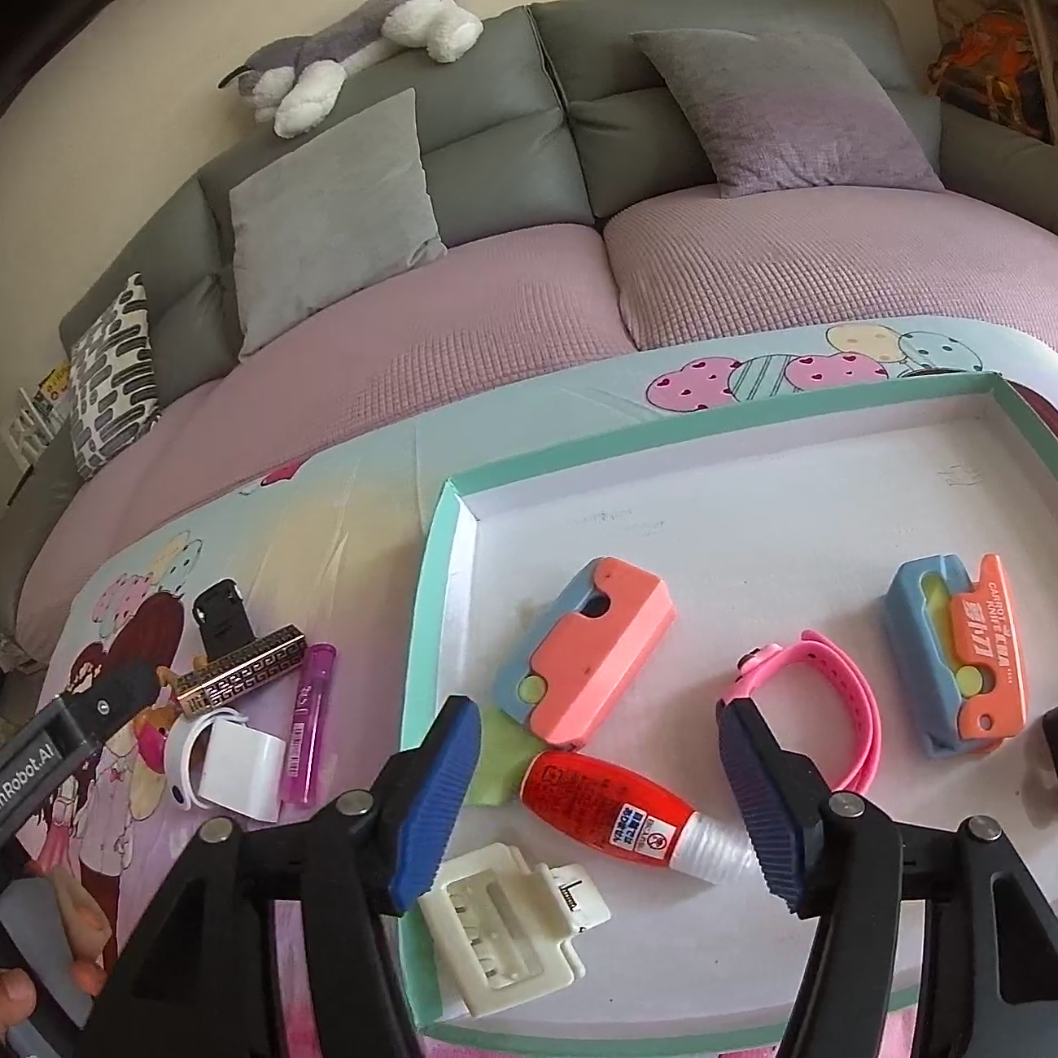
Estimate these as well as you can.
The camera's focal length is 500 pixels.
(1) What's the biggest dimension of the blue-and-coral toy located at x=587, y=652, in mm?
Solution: 69 millimetres
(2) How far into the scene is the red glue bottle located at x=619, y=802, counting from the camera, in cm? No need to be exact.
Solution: 14 centimetres
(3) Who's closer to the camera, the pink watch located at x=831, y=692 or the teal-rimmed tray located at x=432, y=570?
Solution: The pink watch
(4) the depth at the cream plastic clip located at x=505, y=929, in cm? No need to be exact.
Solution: 12 centimetres
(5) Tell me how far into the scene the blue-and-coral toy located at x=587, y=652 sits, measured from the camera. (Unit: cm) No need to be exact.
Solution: 17 centimetres
